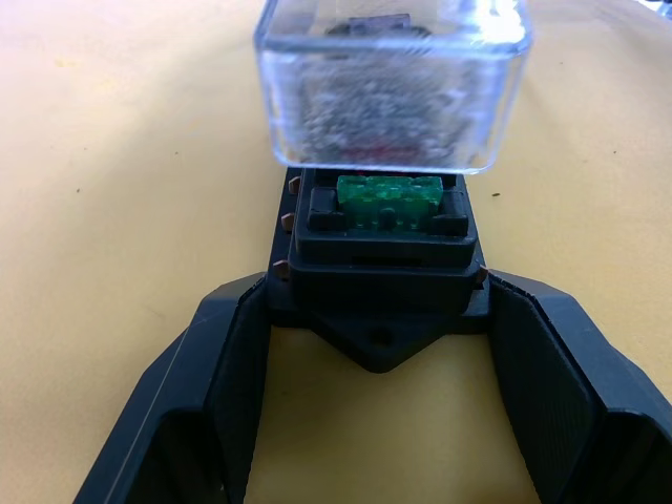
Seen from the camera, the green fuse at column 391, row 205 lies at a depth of 8.4cm.
